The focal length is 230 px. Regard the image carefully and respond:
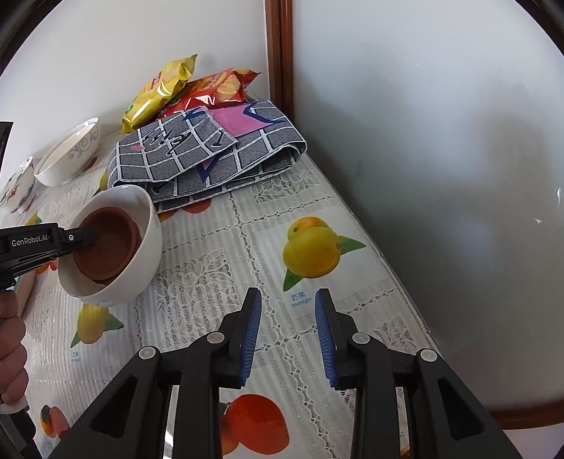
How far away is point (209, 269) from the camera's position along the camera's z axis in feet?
0.652

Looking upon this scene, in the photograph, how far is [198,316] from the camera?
0.565 feet

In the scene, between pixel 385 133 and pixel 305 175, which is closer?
pixel 305 175

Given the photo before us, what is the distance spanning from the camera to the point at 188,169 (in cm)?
25.0

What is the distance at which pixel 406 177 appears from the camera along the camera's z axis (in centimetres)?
28.9

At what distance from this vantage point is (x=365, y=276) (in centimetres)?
18.8

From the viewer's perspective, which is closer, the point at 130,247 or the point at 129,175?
the point at 130,247

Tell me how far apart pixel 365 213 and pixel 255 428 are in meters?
0.391

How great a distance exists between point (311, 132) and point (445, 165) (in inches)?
13.82

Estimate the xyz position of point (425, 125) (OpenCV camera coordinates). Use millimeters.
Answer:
(176, -131, 220)

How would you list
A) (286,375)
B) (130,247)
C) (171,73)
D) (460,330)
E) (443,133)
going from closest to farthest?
(286,375)
(130,247)
(443,133)
(460,330)
(171,73)

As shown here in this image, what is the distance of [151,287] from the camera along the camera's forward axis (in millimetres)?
187

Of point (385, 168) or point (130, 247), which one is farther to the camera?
point (385, 168)

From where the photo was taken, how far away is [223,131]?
275 millimetres

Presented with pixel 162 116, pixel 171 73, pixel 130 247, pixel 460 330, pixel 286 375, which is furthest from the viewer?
pixel 162 116

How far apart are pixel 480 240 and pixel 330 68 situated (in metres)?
0.376

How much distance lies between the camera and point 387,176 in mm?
326

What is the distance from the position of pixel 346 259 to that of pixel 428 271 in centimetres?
19.4

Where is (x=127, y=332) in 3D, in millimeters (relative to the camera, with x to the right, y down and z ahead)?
(-143, 93, 159)

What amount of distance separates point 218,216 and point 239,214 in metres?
0.023

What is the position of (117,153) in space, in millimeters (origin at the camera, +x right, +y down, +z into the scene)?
(-229, -108, 243)

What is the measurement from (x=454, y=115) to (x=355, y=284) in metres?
0.215

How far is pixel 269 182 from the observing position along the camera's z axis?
259 mm
